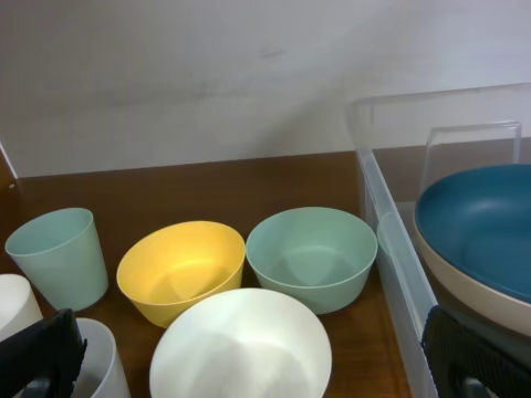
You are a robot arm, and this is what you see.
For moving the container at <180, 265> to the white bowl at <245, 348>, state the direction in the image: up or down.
Down
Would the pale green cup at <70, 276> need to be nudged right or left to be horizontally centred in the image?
Right
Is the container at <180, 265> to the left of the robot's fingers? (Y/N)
Y
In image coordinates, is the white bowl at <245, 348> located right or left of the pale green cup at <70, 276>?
Right
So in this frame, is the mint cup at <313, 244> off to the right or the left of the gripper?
Right
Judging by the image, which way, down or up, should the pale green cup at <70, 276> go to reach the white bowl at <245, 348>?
Down
